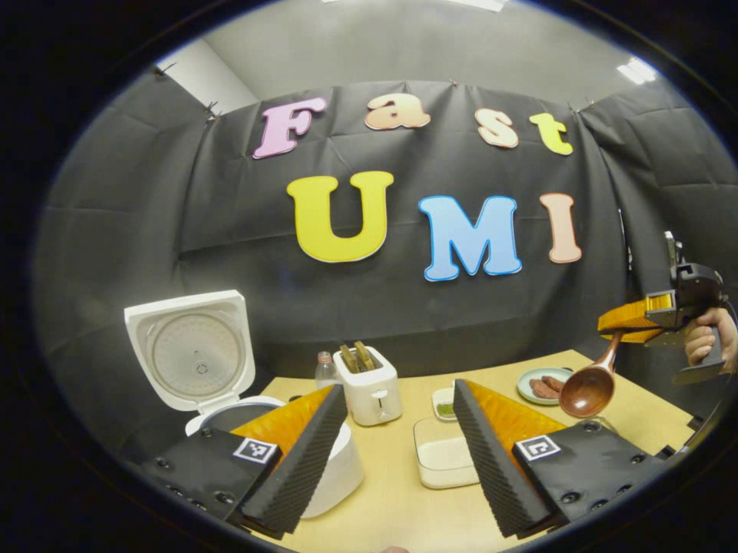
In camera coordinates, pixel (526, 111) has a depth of 71.5 centimetres.
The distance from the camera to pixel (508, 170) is 75.1 centimetres.
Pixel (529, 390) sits 55.5 centimetres from the camera.
